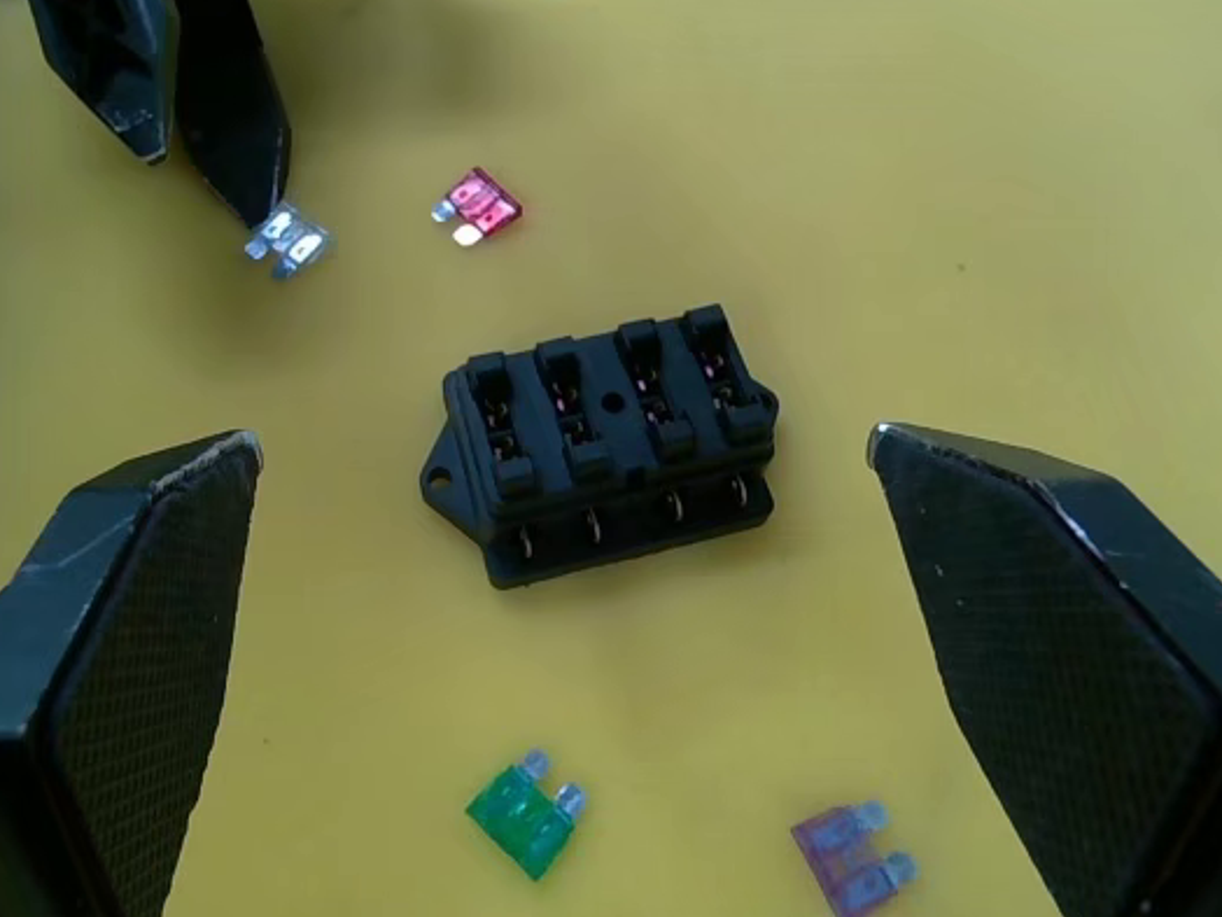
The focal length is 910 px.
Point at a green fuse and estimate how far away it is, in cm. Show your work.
Pixel: (523, 813)
Edges: (496, 774), (565, 843)
Span in the image = √((565 − 496)² + (843 − 774)²) = 98 px
Real span ≈ 1.8 cm
Distance from the camera = focal length × real span / span in the image = 910 × 1.8 / 98 = 16.7 cm
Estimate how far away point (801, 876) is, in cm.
17.2
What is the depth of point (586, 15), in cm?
27.3
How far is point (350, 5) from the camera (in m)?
0.275
